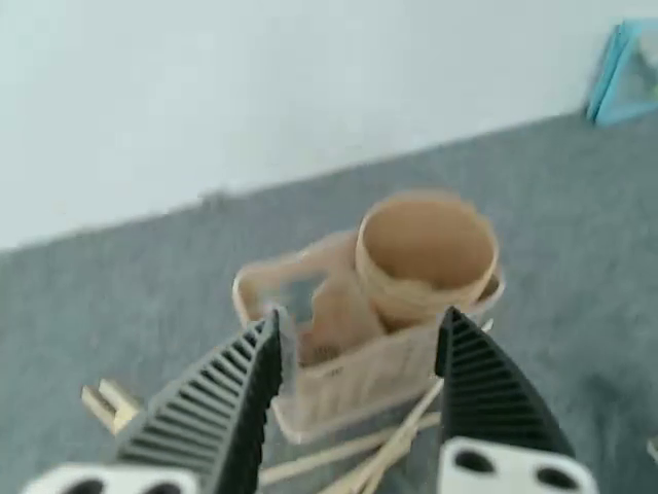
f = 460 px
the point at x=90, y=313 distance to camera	437 millimeters
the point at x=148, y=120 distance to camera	435 millimeters
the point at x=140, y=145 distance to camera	452 millimeters
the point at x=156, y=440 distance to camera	82 millimeters
